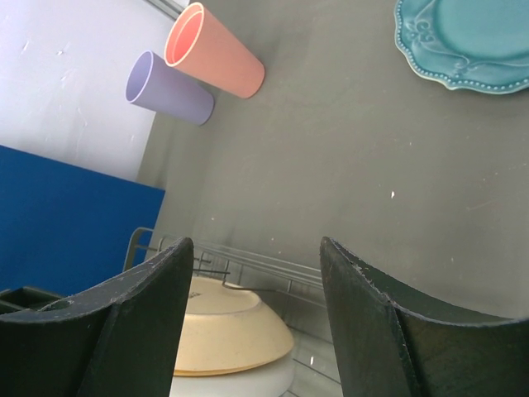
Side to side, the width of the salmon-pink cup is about eight centimetres.
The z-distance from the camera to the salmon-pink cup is forty centimetres.
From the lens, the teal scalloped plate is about twenty-eight centimetres away.
